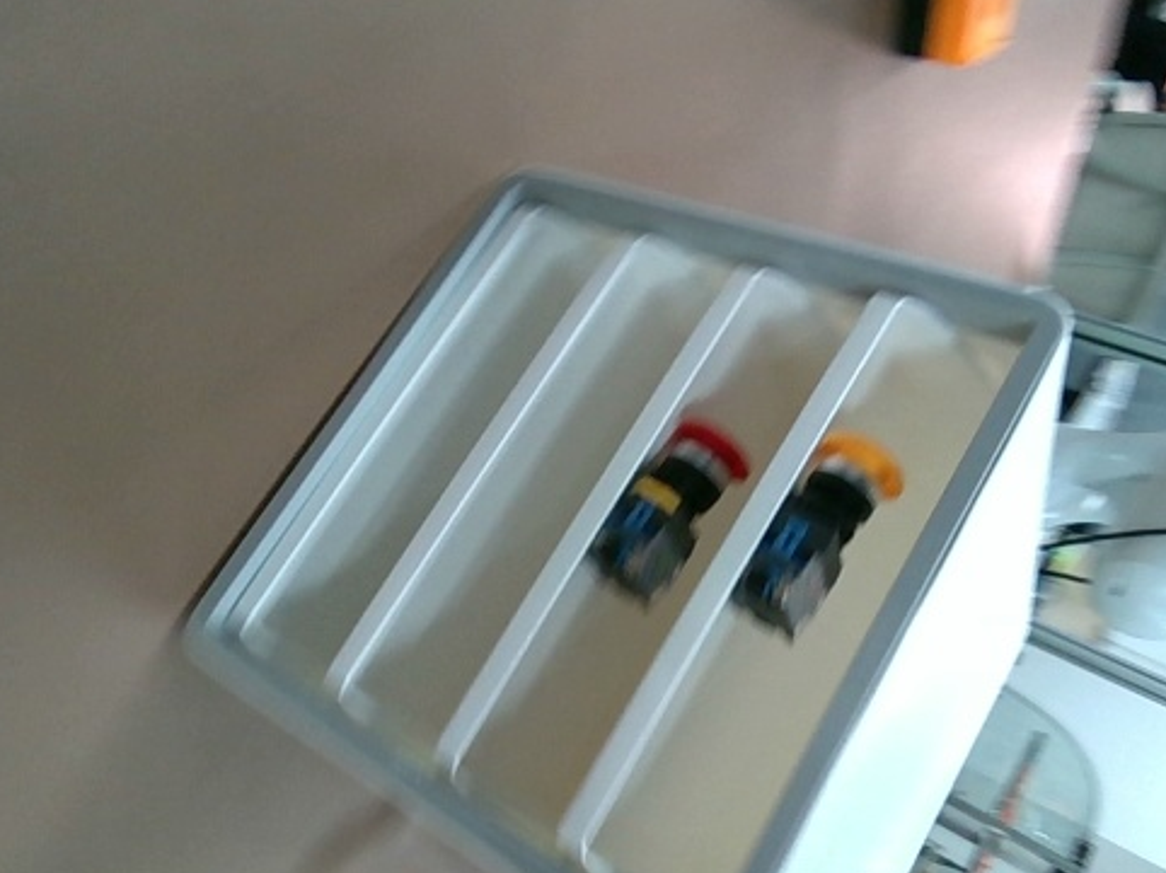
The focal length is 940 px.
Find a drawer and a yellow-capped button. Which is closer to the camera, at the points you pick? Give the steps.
Drawer: at (543, 494), depth ≈ 42.0 cm
Yellow-capped button: at (816, 528), depth ≈ 35.2 cm
Comparison: 35.2 < 42.0
Closer: yellow-capped button
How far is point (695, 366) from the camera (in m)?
0.398
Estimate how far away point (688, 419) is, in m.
0.409
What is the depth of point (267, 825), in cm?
53.1
